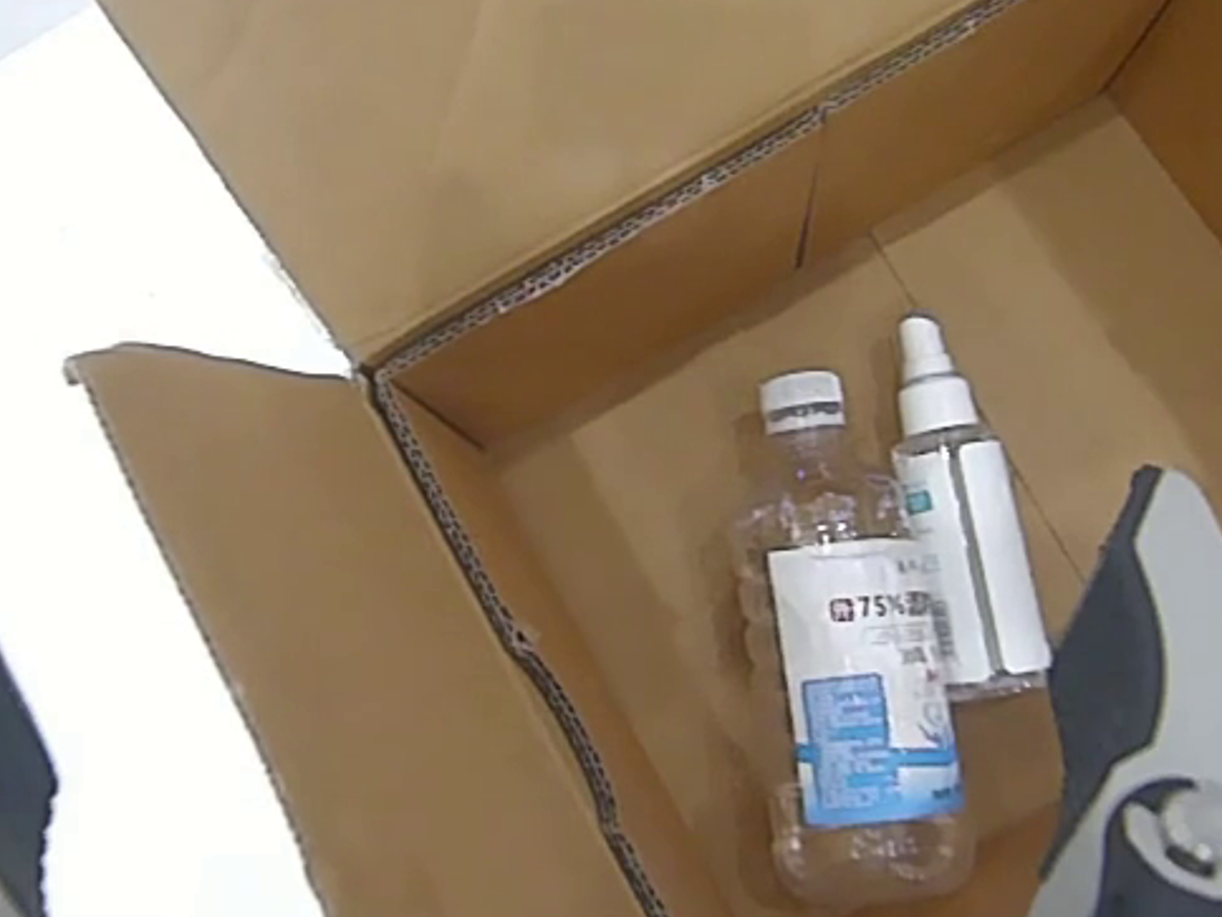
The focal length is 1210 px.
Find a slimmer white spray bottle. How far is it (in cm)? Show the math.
Location: (950, 461)
Opposite edges: (917, 317), (1005, 694)
Size in the image = sqrt((1005 - 917)^2 + (694 - 317)^2) = 387 px
True size ≈ 13.9 cm
Depth = focal length * true size / size in the image = 1210 * 13.9 / 387 = 43.5 cm
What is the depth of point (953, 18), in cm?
33.1
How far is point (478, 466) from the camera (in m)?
0.447
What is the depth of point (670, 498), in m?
0.478
